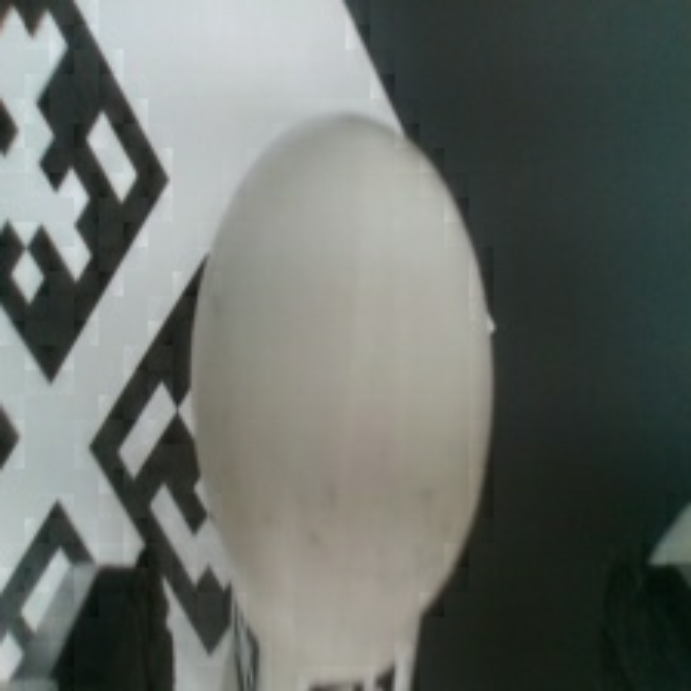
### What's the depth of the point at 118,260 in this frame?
roughly 13.0 cm

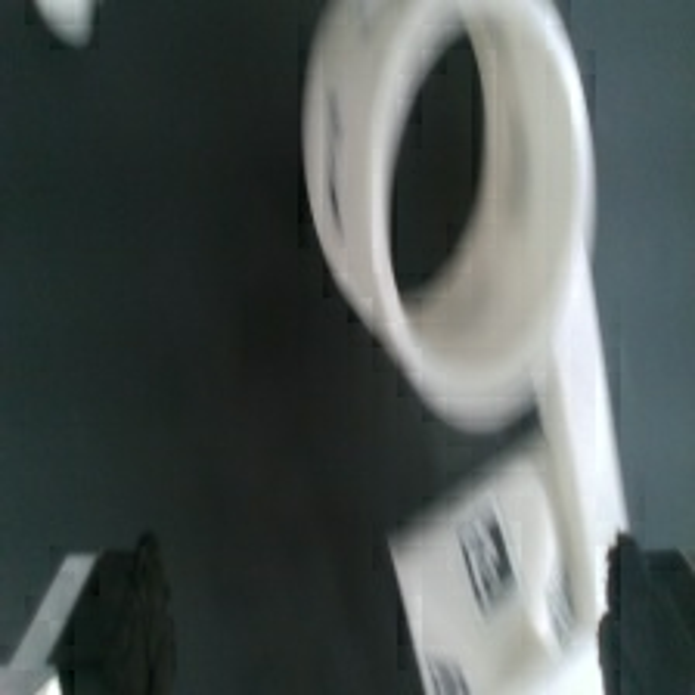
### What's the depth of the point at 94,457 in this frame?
roughly 22.9 cm

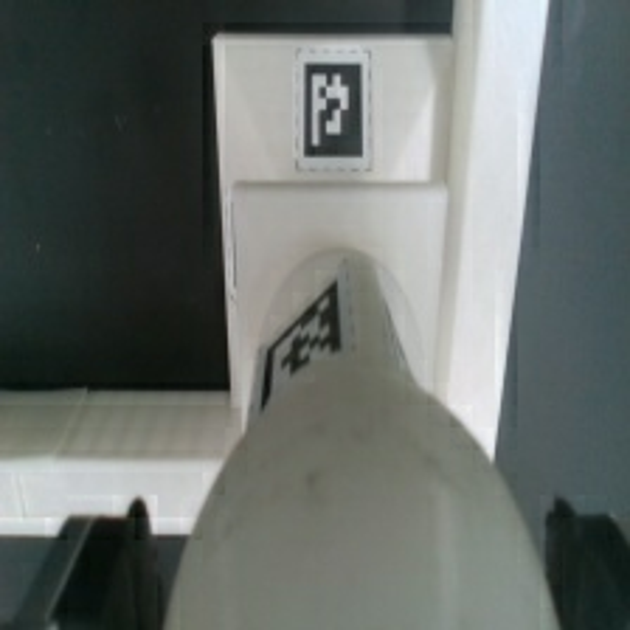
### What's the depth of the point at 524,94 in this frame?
roughly 14.0 cm

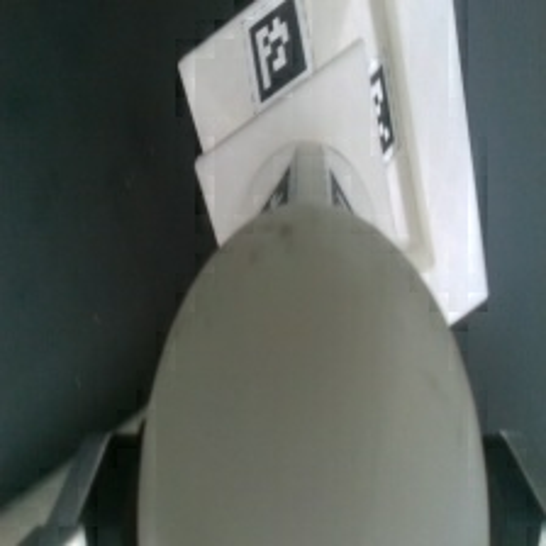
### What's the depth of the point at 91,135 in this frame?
roughly 18.1 cm

